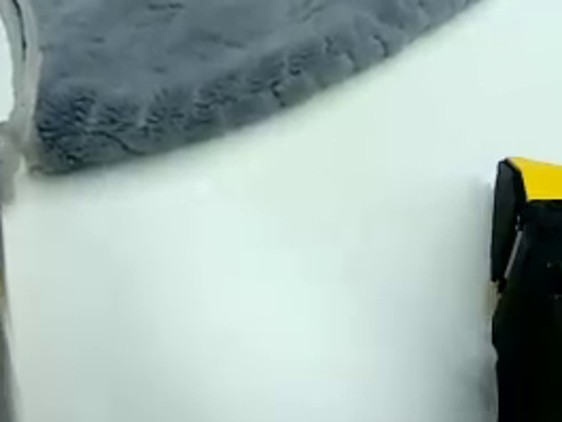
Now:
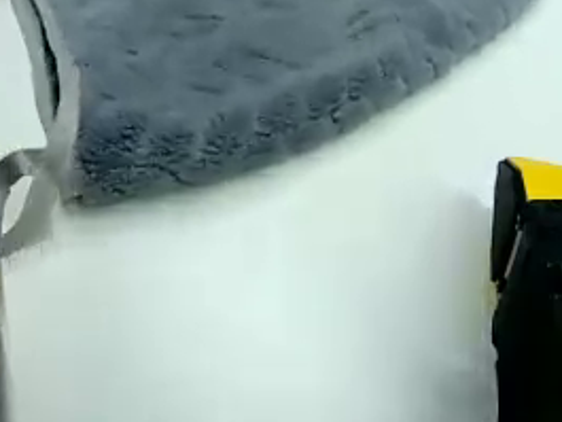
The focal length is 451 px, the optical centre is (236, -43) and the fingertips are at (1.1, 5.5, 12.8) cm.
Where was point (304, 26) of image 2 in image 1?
[257, 10]
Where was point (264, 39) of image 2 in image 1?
[219, 23]
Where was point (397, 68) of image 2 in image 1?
[343, 46]
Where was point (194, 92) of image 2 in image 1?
[147, 71]
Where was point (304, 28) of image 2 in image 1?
[257, 12]
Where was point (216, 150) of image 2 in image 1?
[158, 119]
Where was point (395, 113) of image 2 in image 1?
[342, 88]
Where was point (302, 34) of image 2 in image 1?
[254, 17]
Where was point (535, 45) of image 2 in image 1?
[501, 22]
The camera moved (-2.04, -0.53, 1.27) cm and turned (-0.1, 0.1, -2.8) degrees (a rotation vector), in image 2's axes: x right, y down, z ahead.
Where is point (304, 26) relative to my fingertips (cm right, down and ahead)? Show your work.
In image 1: (257, 10)
Lens distortion: small
Corrected for the turn = (257, 10) rotated by (0.1, -0.1, 2.8) degrees = (254, 10)
Disparity in x = 254 − 304 = -50 px
Pixels from centre = 254 − 236 = 18 px
Depth = (focal length × move right − pixels from centre × move ahead) / disparity = (451 × (-2.04) − 18 × 1.27) / (-50) = (-920.04 − 22.86) / (-50) = -942.9 / (-50) = 18.9 cm
Right of the camera = (x − centre x) × depth / focal length = (304 − 236) × 18.9 / 451 = 2.8 cm
Down from the camera = (y − centre y) × depth / focal length = (26 − (-43)) × 18.9 / 451 = 2.9 cm
From the fingertips = (right, down, depth) − fingertips = (2.8, 2.9, 18.9) − (1.1, 5.5, 12.8) = (1.7, -2.6, 6.1) cm
If I closed now, would that point be between the fingertips? no
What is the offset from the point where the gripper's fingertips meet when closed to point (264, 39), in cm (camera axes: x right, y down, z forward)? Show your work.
In image 1: (219, 23)
Lens distortion: small
Corrected for the turn = (219, 23) rotated by (0.1, -0.1, 2.8) degrees = (215, 21)
Disparity in x = 215 − 264 = -49 px
Pixels from centre = 215 − 236 = -21 px
Depth = (focal length × move right − pixels from centre × move ahead) / disparity = (451 × (-2.04) − (-21) × 1.27) / (-49) = (-920.04 − (-26.67)) / (-49) = -893.37 / (-49) = 18.2 cm
Right of the camera = (x − centre x) × depth / focal length = (264 − 236) × 18.2 / 451 = 1.1 cm
Down from the camera = (y − centre y) × depth / focal length = (39 − (-43)) × 18.2 / 451 = 3.3 cm
From the fingertips = (right, down, depth) − fingertips = (1.1, 3.3, 18.2) − (1.1, 5.5, 12.8) = (0.0, -2.2, 5.4) cm
If I closed now, would that point be between the fingertips? no
